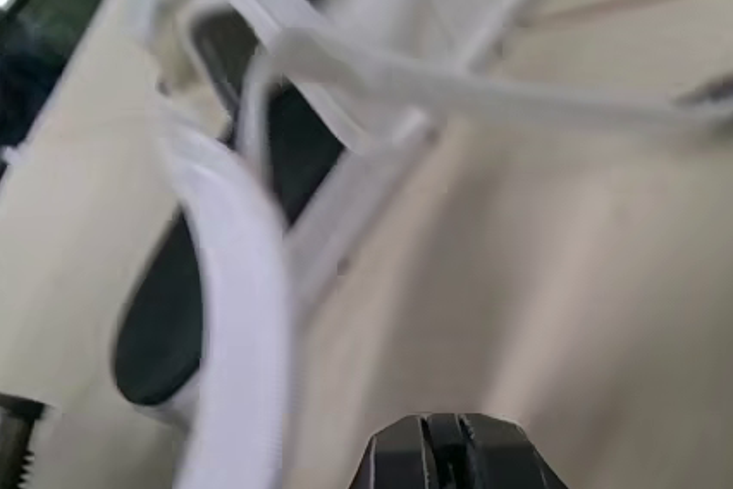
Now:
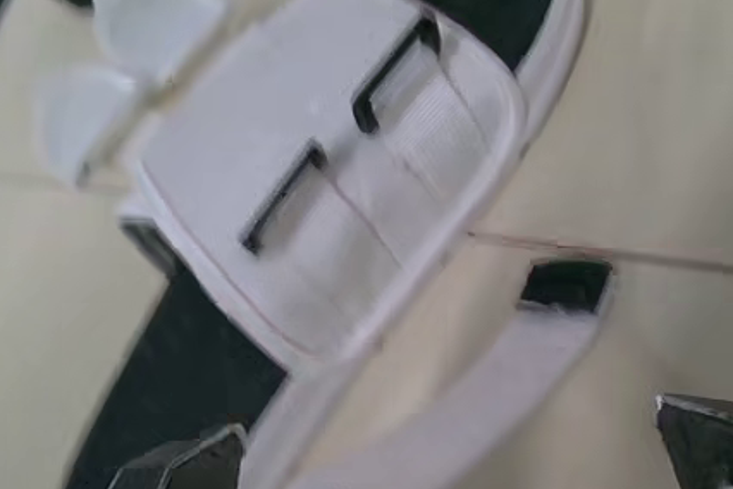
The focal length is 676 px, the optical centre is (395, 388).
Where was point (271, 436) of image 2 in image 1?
[324, 213]
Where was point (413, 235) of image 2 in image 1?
[467, 15]
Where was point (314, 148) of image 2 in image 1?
out of view
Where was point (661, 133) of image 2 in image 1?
out of view
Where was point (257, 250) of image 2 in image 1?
[313, 7]
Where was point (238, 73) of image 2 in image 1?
out of view
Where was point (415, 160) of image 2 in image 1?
out of view
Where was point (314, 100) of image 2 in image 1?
out of view
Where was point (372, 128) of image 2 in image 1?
out of view
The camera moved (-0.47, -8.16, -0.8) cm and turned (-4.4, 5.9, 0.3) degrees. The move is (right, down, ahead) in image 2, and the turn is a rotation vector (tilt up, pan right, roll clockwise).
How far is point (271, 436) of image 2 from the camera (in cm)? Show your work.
Match in image 1: (324, 213)
Lens distortion: small
With the camera's turn undone = (324, 213) rotated by (4.4, -5.9, -0.3) degrees = (249, 153)
Parallax in y = 153 - 436 = -283 px
Pixels from centre = 153 - 388 = -235 px
Depth = (focal length * move down - pixels from centre * move ahead) / parallax = (676 * (-8.16) - (-235) * (-0.8)) / (-283) = (-5516.16 - 188) / (-283) = -5704.16 / (-283) = 20.2 cm
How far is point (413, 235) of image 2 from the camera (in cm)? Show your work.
Match in image 1: (467, 15)
Lens distortion: small
With the camera's turn undone = (467, 15) rotated by (4.4, -5.9, -0.3) degrees = (397, -54)
Parallax in y = -54 - 235 = -289 px
Pixels from centre = -54 - 388 = -442 px
Depth = (focal length * move down - pixels from centre * move ahead) / parallax = (676 * (-8.16) - (-442) * (-0.8)) / (-289) = (-5516.16 - 353.6) / (-289) = -5869.76 / (-289) = 20.3 cm
